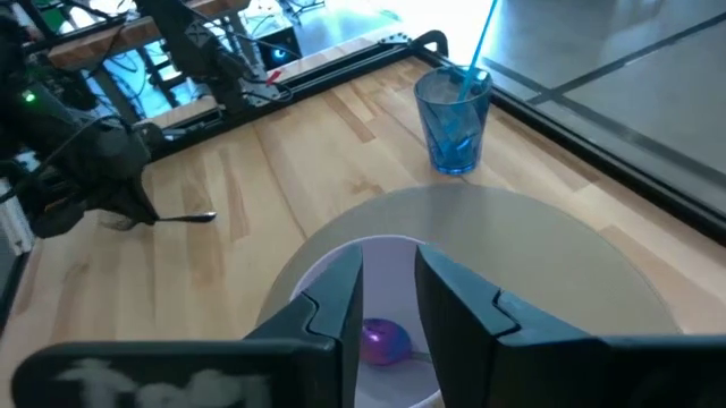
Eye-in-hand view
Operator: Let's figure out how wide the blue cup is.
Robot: 7.3 cm
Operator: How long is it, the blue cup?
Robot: 13.3 cm
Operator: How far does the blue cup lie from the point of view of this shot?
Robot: 41.7 cm
